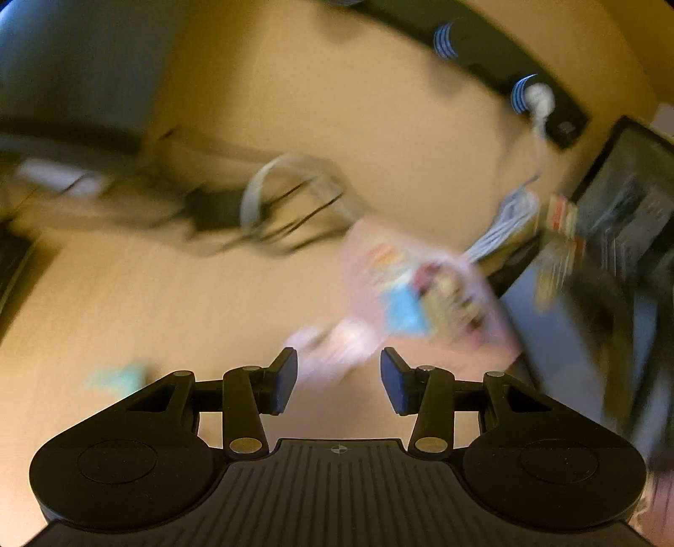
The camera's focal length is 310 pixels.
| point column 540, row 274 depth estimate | 41.5 cm |
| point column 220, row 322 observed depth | 25.5 cm |
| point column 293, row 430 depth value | 21.7 cm |
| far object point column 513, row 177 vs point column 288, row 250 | Point column 513, row 177 |
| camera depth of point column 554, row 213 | 40.3 cm |
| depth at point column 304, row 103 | 33.7 cm |
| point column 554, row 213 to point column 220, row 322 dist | 47.7 cm |
